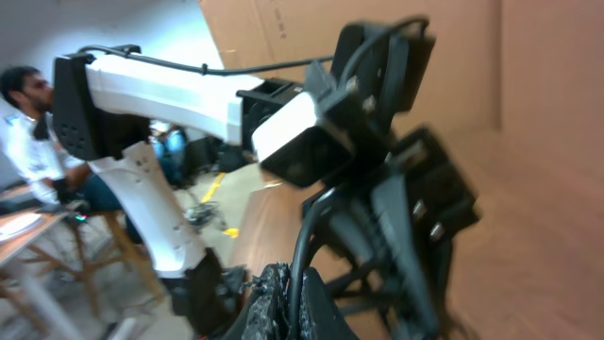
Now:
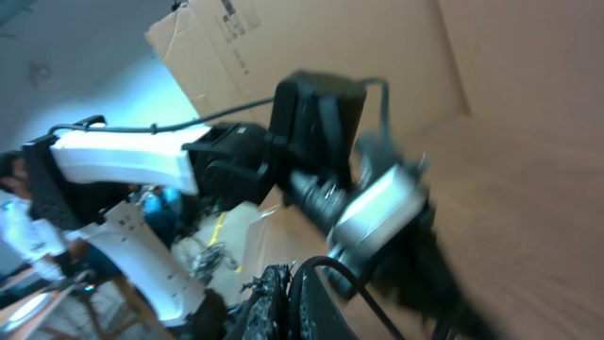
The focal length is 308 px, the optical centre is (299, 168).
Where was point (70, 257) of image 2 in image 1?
[67, 184]
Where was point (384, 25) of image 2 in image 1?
[436, 18]
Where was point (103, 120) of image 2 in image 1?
[139, 51]
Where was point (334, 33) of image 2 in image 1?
[383, 14]
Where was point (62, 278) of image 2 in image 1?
[57, 203]
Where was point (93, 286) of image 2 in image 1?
[85, 217]
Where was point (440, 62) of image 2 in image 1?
[483, 70]
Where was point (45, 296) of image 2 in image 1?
[38, 217]
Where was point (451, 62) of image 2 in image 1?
[495, 72]
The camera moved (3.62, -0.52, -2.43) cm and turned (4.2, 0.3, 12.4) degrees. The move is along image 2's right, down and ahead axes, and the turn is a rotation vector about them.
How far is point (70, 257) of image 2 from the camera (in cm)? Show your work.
In image 1: (67, 184)
Lens distortion: small
Corrected for the turn = (67, 184) rotated by (-4.2, -0.3, -12.4) degrees = (73, 257)
Disparity in x = 73 - 70 = 3 px, too small to triangulate
Estimated depth ~ 169.0 cm
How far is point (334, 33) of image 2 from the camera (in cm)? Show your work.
In image 1: (383, 14)
Lens distortion: small
Corrected for the turn = (383, 14) rotated by (-4.2, -0.3, -12.4) degrees = (347, 28)
Disparity in x = 347 - 334 = 13 px
Pixels from centre = 347 - 299 = 48 px
Depth = (focal length * move right - pixels from centre * move ahead) / disparity = (308 * 3.62 - 48 * (-2.43)) / 13 = (1114.96 - (-116.64)) / 13 = 1231.6 / 13 = 94.7 cm
